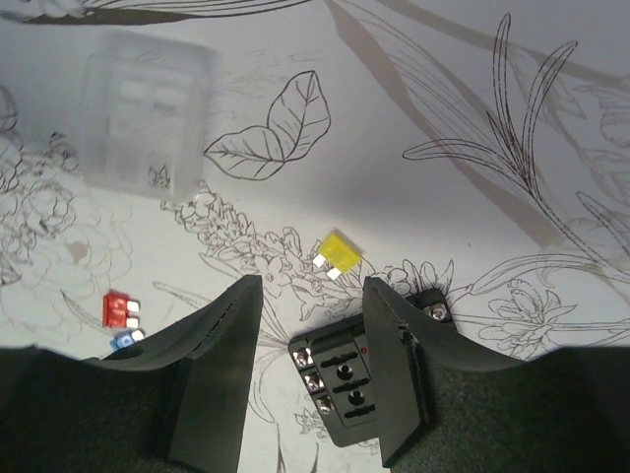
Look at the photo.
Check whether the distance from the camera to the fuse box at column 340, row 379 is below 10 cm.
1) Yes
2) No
2) No
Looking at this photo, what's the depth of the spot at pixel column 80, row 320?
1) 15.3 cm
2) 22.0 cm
2) 22.0 cm
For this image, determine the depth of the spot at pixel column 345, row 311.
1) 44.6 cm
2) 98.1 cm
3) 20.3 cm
3) 20.3 cm
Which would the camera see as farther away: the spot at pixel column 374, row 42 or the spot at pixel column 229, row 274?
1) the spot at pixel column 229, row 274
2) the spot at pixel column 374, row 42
1) the spot at pixel column 229, row 274
